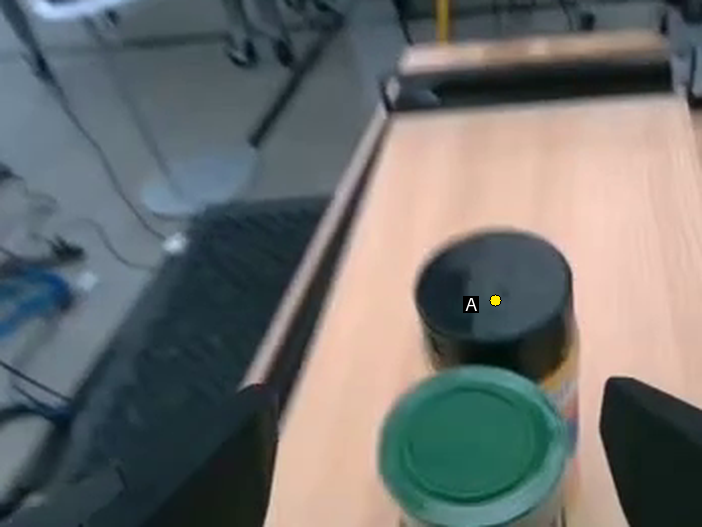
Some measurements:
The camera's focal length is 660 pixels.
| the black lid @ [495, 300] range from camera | 18 cm |
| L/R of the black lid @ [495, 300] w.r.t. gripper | right |
